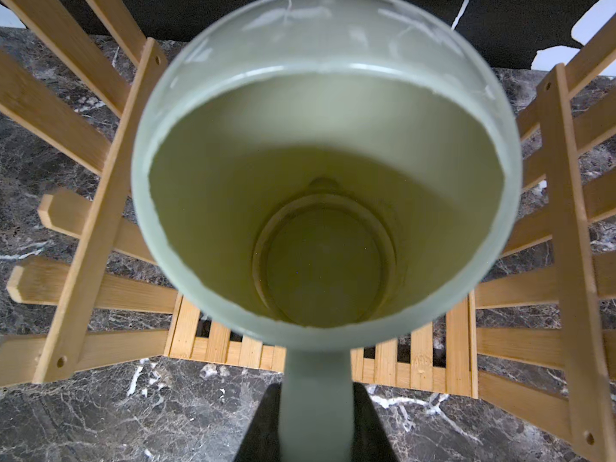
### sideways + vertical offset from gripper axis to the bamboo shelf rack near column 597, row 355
Shift 13.9 cm right and 2.6 cm down.

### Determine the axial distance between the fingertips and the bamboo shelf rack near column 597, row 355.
Roughly 3.9 cm ahead of the tips.

